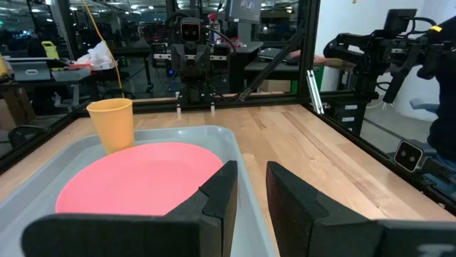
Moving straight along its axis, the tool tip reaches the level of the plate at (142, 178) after 10.0 inches.
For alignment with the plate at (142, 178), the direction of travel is left.
